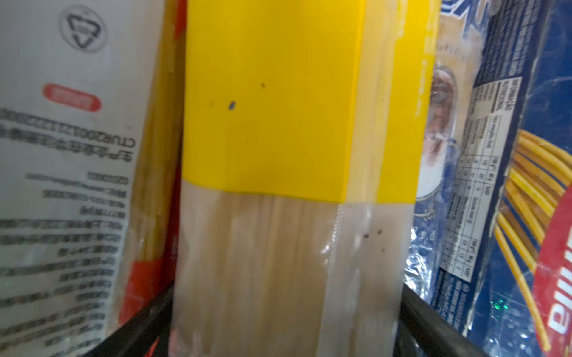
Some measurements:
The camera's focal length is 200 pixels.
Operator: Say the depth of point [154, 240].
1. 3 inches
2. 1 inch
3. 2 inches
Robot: 1. 3 inches
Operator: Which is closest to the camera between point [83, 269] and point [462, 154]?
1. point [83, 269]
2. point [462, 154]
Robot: 1. point [83, 269]
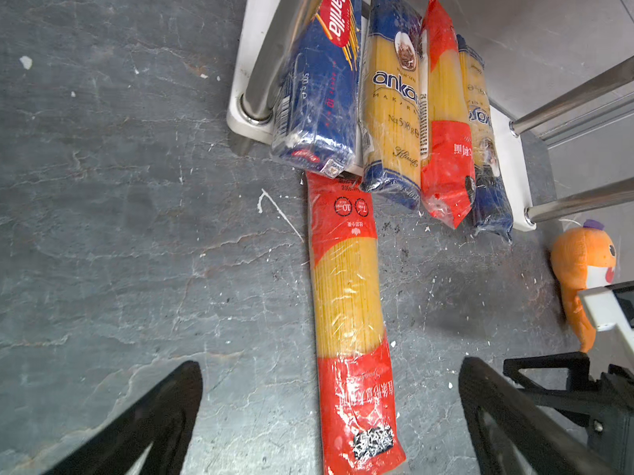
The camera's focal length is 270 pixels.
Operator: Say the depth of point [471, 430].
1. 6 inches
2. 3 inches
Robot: 2. 3 inches
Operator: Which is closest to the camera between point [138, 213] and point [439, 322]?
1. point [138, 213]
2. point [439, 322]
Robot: 1. point [138, 213]
